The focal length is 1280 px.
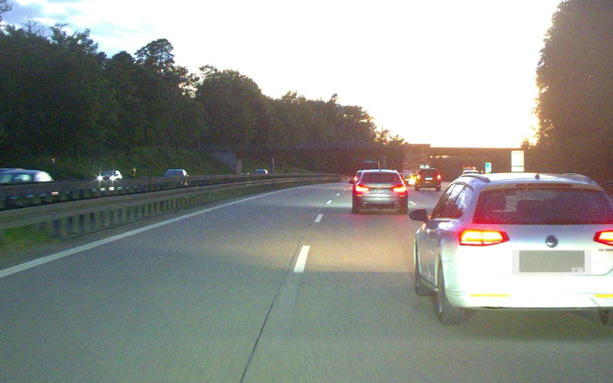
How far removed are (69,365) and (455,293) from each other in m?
3.88

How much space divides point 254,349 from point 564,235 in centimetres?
264

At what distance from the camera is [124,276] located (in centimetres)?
1756

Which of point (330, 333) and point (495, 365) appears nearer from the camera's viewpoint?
point (495, 365)

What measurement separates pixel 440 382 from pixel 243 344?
2.30m

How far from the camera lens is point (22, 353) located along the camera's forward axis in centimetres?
1028

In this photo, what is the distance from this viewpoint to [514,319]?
10.00 m

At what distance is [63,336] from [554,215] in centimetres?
443

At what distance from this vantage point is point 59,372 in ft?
30.5

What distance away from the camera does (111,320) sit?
12505 mm

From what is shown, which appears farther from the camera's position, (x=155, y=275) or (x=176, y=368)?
(x=155, y=275)

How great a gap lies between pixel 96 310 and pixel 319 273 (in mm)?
5045

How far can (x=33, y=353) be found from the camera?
10.4m

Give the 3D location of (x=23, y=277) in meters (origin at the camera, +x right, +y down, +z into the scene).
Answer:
(-3.74, 1.13, 16.97)

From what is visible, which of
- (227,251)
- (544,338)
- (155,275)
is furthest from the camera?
(227,251)

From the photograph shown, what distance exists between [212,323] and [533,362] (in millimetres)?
3453

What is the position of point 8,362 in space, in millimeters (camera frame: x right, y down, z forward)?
(-2269, 1296, 9761)

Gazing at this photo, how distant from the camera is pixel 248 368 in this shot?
9.60 m

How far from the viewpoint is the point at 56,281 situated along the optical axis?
16651mm

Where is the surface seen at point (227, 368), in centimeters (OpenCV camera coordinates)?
(-59, 131, 957)

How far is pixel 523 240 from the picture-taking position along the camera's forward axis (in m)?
10.0

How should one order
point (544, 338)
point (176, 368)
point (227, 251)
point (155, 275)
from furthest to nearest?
point (227, 251), point (155, 275), point (544, 338), point (176, 368)

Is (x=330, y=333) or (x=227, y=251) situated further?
(x=227, y=251)
